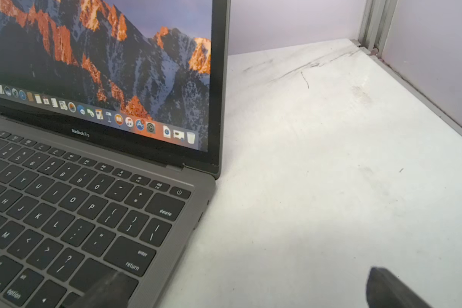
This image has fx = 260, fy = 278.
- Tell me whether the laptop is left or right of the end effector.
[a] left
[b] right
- [a] left
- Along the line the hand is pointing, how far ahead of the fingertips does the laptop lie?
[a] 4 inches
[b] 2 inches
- [a] 4 inches
